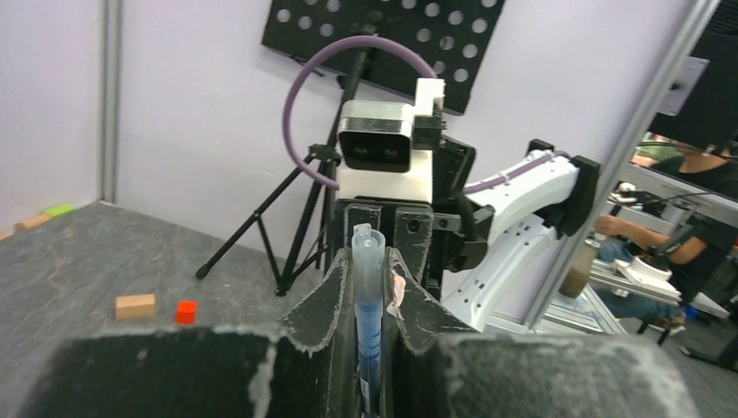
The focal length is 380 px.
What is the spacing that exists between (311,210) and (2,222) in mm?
543

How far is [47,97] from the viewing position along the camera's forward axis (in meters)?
0.67

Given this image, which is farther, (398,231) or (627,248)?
(627,248)

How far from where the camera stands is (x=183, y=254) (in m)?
0.74

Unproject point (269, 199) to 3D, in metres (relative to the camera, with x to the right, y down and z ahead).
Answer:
(-0.187, -0.018, 0.666)

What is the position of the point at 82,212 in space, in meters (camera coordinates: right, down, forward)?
(-0.601, 0.006, 0.764)

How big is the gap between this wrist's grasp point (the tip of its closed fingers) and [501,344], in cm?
11.7

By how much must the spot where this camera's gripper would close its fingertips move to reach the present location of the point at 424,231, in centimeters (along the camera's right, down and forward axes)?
(3.0, -0.7, 6.5)

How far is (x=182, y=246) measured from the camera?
2.490ft

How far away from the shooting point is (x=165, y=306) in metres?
0.60

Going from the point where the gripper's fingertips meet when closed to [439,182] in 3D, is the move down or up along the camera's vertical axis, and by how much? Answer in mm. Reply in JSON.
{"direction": "up", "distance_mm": 41}

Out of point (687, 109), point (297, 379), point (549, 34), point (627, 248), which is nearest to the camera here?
point (297, 379)

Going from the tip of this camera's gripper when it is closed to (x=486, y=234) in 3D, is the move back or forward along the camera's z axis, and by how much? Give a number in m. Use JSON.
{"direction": "forward", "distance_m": 0.221}

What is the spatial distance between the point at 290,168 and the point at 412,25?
37.1cm

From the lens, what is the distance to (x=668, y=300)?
4.023ft

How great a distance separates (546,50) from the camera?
26.12 inches

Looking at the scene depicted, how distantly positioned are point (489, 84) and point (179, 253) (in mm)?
677

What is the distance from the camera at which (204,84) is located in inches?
30.02

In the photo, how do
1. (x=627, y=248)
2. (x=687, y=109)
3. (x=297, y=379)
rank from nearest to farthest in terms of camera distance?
(x=297, y=379) < (x=687, y=109) < (x=627, y=248)

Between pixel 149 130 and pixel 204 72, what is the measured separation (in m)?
0.19

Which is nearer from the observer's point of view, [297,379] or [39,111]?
[297,379]

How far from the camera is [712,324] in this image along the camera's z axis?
3.15 metres

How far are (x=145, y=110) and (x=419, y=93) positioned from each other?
2.568ft

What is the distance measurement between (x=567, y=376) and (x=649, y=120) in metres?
0.81

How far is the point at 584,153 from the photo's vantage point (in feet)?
2.35

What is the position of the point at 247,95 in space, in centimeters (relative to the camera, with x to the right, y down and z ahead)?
(-25.9, -23.3, 76.1)

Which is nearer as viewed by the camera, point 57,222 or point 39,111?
point 39,111
